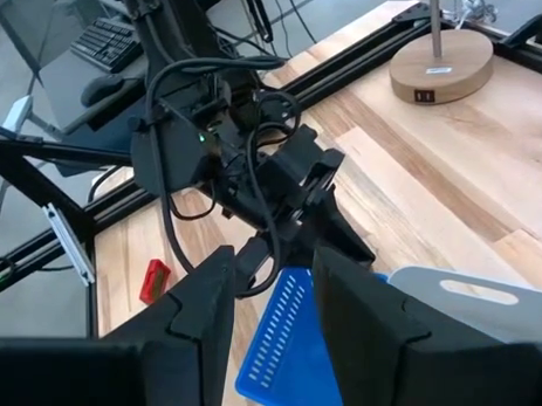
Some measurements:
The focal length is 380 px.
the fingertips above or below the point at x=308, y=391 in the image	above
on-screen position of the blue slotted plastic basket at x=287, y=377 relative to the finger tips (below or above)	below
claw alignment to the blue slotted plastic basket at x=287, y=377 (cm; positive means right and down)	(+4, +27)
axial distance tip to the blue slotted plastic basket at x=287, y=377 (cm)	22
